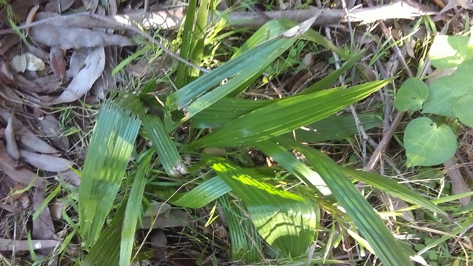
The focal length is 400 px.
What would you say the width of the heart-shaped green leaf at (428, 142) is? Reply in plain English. Best guess: 0.078 m.
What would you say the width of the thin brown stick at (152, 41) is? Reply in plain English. Best guess: 0.006 m.
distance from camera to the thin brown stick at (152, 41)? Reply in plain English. Roughly 0.611 m.
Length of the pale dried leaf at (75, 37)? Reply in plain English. Approximately 0.161 m.
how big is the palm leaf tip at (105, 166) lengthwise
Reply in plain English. Around 0.179 m long.
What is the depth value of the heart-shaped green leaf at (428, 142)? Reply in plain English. It's about 0.597 m away.
